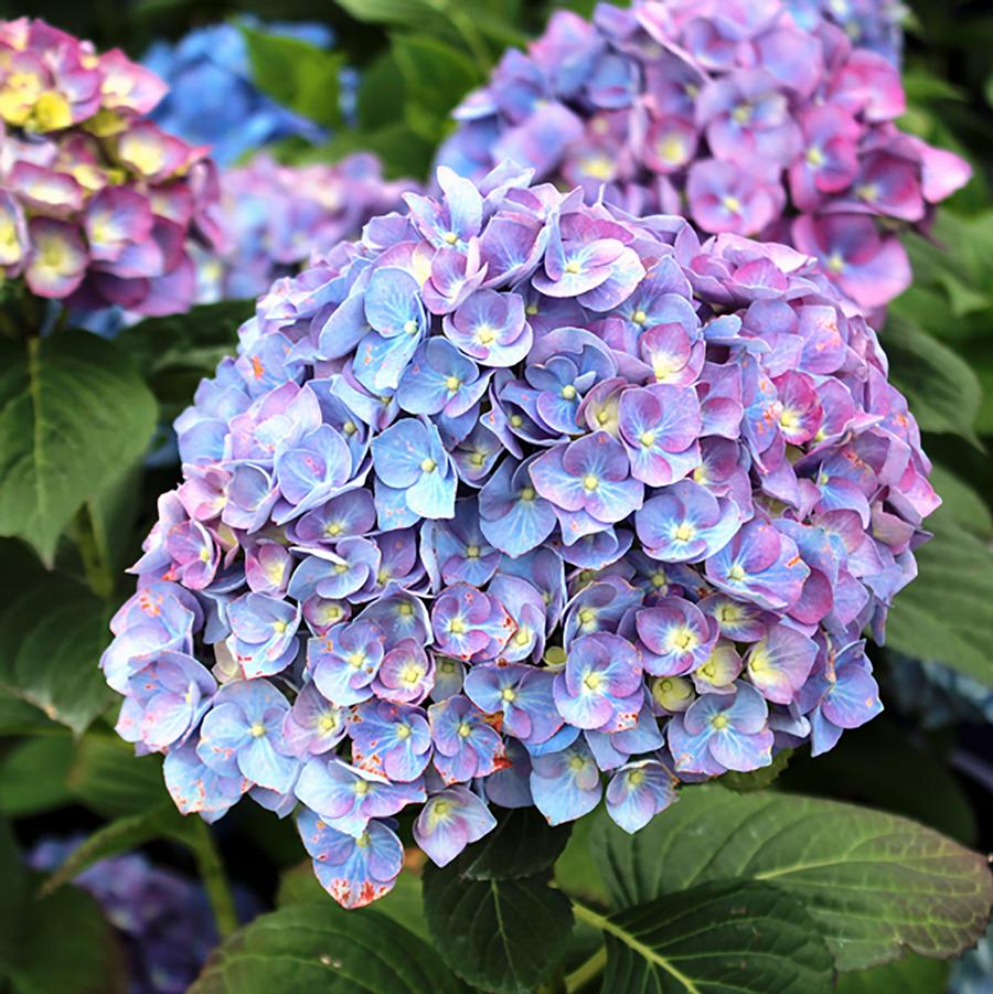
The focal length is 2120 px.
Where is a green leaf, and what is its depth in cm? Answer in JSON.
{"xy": [324, 955], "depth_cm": 48.4}
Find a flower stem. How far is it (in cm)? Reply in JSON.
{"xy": [214, 880], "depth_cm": 62.6}
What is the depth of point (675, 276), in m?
0.422
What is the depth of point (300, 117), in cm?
83.2
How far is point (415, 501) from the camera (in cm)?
40.3
